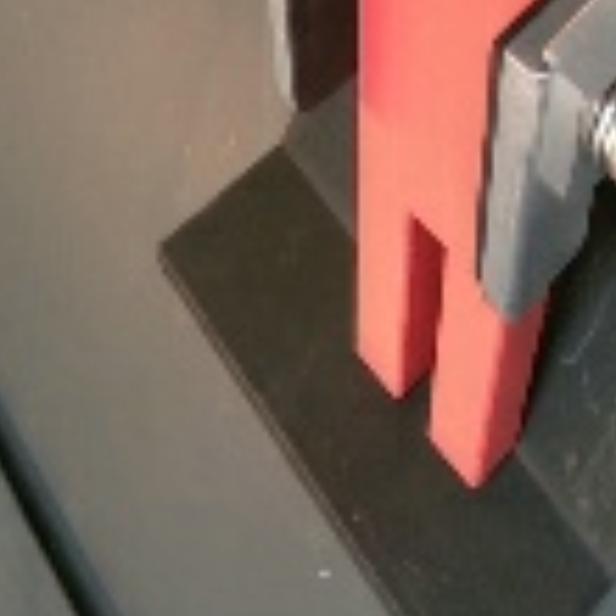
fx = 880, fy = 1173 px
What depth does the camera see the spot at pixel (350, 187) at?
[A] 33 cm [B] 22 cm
[B] 22 cm
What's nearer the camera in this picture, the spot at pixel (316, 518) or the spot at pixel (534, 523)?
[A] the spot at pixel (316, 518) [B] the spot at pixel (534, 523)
[B] the spot at pixel (534, 523)
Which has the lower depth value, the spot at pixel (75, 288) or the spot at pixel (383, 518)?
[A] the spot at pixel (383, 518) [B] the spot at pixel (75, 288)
[A] the spot at pixel (383, 518)
